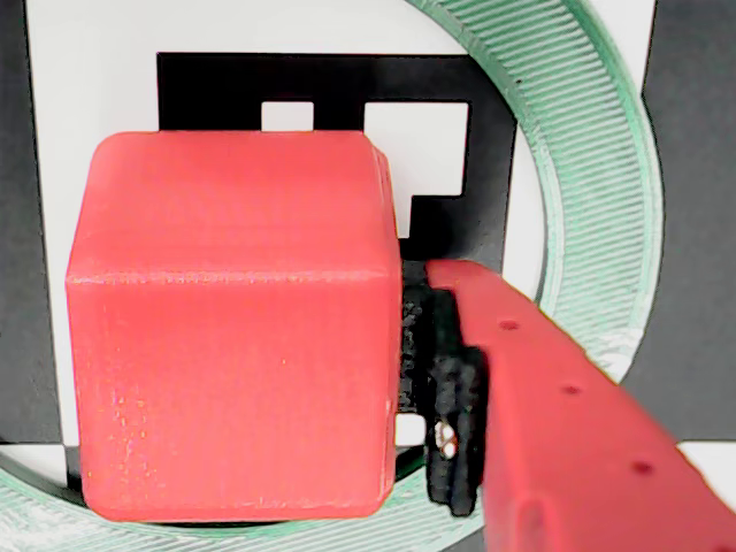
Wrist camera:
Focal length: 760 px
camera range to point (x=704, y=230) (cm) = 5
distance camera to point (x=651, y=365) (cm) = 5
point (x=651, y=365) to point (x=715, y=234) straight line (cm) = 1
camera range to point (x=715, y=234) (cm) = 5
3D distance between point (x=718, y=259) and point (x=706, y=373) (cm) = 1
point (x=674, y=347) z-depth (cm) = 5
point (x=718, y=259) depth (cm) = 5
